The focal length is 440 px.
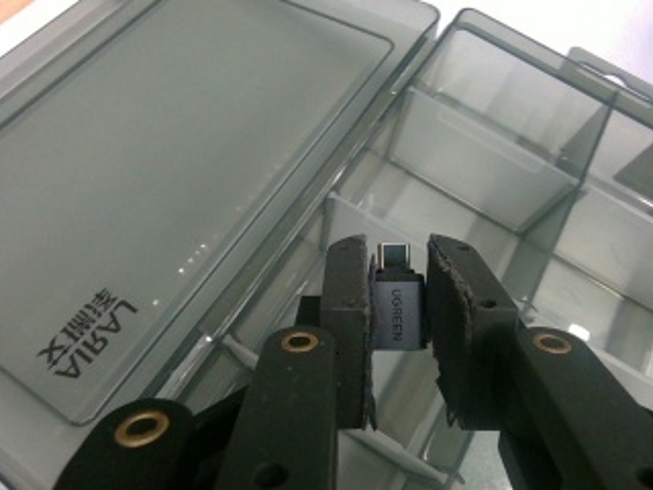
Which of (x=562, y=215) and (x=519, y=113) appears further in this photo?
(x=519, y=113)

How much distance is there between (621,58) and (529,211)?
0.13 metres

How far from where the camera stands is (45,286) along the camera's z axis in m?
0.15

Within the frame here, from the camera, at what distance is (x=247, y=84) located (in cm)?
19.0

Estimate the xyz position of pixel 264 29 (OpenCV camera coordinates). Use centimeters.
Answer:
(-2.8, -9.7, 20.1)

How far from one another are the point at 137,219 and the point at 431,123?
0.11 meters

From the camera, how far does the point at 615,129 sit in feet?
0.53

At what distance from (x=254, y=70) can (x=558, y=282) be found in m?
0.15

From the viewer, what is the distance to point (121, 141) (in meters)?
0.18

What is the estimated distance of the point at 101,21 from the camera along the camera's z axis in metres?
0.20

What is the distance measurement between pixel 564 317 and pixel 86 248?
0.571 ft

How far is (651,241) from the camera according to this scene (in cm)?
13.6

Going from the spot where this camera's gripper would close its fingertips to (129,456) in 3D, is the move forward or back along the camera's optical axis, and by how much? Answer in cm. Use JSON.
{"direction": "back", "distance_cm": 5.9}

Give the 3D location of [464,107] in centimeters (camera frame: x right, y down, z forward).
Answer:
(6.3, -6.2, 19.6)

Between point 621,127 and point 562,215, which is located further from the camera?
point 621,127

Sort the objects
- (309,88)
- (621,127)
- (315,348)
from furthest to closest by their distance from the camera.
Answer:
(309,88) > (621,127) > (315,348)

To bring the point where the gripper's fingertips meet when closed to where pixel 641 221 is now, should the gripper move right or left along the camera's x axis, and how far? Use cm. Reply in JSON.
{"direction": "right", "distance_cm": 8.1}

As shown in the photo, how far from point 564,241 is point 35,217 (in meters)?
0.19

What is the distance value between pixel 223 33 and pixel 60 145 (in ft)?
0.27

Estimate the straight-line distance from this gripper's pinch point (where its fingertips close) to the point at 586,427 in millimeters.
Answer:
65

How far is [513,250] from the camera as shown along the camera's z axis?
0.17 m

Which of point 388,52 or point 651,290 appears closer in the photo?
point 651,290

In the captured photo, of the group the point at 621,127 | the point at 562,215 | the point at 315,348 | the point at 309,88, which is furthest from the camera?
the point at 309,88

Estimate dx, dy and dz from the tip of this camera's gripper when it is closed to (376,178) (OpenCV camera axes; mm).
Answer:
(2, -34, 65)

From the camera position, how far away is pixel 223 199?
0.17m

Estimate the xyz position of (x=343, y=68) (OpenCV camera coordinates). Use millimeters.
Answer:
(8, -77, 194)

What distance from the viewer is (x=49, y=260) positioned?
157 millimetres
